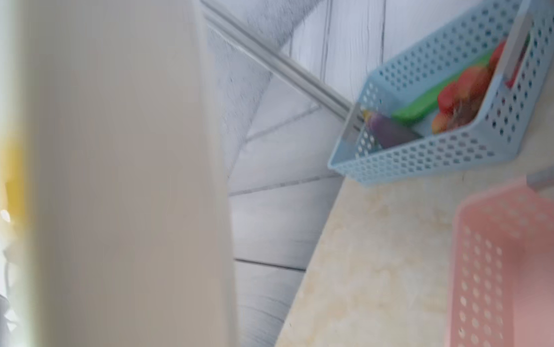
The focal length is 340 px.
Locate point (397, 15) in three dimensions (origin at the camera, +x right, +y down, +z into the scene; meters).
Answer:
(0.179, -0.224, 0.617)

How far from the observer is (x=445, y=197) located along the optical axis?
521 mm

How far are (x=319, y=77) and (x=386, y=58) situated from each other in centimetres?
14.4

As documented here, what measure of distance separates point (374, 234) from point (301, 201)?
0.213 m

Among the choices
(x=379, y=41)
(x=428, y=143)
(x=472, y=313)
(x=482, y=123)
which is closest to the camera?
(x=472, y=313)

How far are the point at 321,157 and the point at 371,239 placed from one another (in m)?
0.261

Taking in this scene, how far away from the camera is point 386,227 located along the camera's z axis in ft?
1.914

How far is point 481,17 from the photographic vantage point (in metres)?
0.557

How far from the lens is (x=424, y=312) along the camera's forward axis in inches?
17.58

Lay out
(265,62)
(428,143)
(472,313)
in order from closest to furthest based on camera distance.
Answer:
(472,313) < (428,143) < (265,62)

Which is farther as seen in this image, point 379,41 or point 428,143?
point 379,41

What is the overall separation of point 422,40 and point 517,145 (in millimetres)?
231

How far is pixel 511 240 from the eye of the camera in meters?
0.391

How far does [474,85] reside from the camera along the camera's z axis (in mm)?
514

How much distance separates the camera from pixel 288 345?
0.618 meters

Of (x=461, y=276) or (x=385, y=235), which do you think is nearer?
(x=461, y=276)

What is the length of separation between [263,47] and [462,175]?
42.8 cm

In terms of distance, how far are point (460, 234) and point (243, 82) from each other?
0.498 metres

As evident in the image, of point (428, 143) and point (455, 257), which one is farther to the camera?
point (428, 143)

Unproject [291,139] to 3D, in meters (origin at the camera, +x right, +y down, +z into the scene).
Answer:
(0.025, -0.064, 0.779)

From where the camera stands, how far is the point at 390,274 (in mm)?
522

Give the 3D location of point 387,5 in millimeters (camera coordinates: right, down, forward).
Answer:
(161, -236, 609)

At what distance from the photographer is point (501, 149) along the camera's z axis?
18.30 inches
